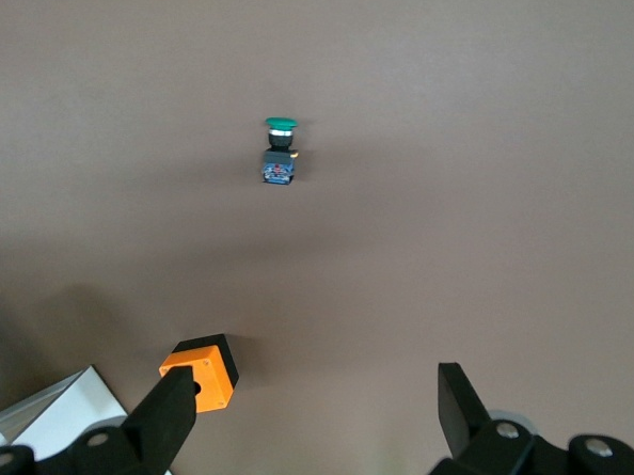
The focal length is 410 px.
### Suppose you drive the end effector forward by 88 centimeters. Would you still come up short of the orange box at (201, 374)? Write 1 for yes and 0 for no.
0

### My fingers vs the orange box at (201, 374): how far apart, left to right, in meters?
0.173 left

